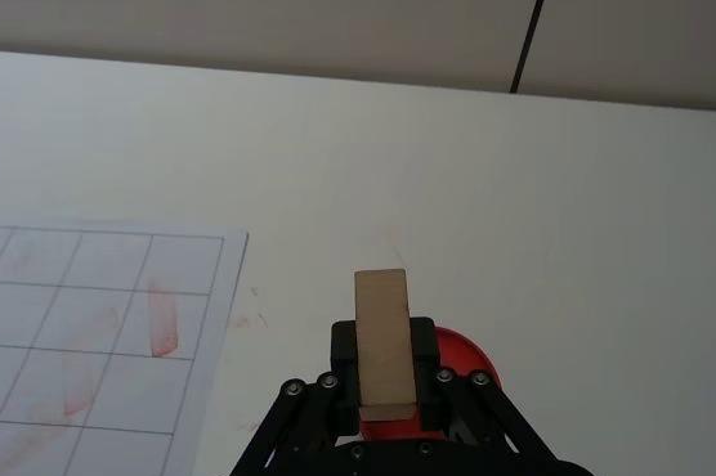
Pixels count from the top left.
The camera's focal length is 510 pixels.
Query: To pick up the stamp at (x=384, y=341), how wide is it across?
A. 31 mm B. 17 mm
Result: B.
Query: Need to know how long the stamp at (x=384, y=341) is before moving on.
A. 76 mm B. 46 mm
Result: B.
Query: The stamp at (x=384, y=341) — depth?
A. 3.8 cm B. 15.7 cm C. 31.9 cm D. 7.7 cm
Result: B.
